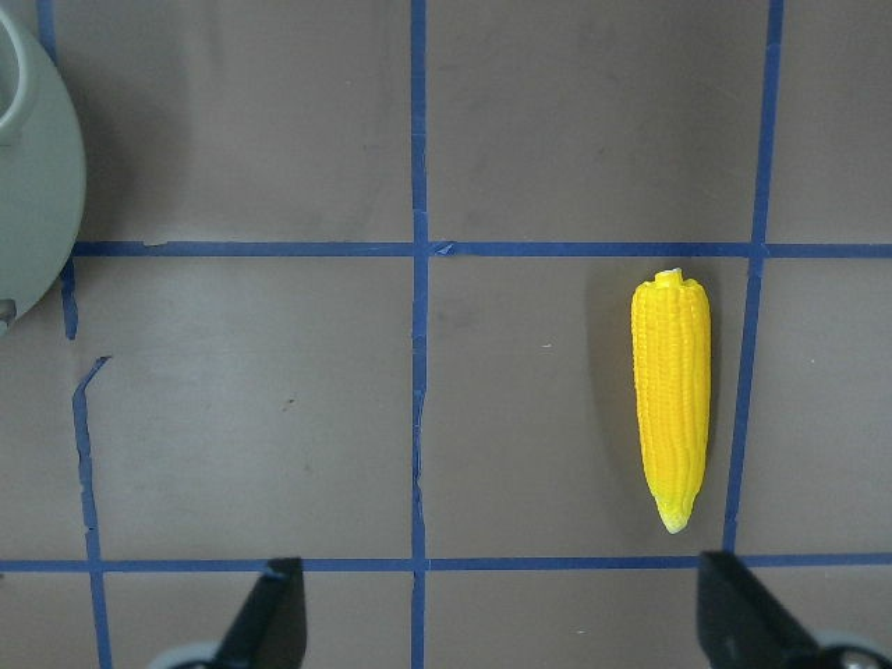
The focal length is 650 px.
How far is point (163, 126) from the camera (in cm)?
42.6
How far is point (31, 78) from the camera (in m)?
0.315
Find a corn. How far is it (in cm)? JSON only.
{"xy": [671, 305], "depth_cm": 41.4}
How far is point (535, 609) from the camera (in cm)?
49.6
